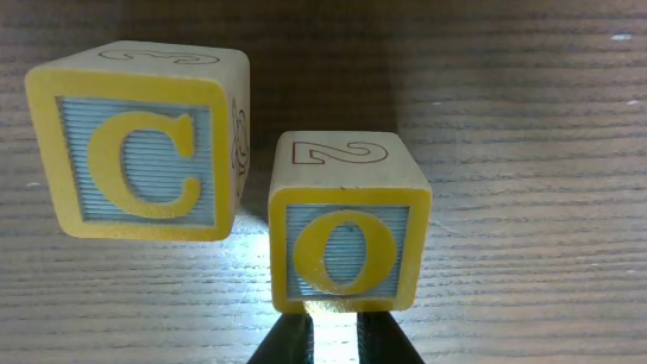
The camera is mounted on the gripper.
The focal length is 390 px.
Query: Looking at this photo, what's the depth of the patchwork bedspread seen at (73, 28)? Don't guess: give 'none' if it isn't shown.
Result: none
Query: Does this frame include the table?
Result: yes
Query: Please report the distance between the lens and the spot at (238, 349).
Result: 5.0 inches
